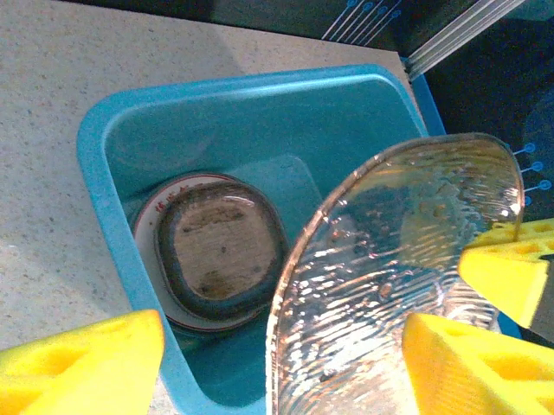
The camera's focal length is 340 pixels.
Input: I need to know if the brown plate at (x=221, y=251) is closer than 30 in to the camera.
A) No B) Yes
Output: B
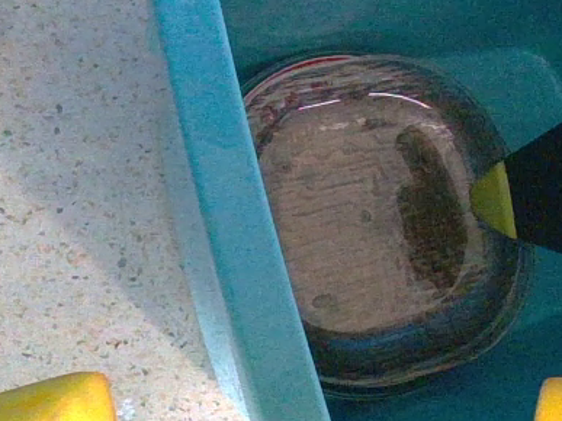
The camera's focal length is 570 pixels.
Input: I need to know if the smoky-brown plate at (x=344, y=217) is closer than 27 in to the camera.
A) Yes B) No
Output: A
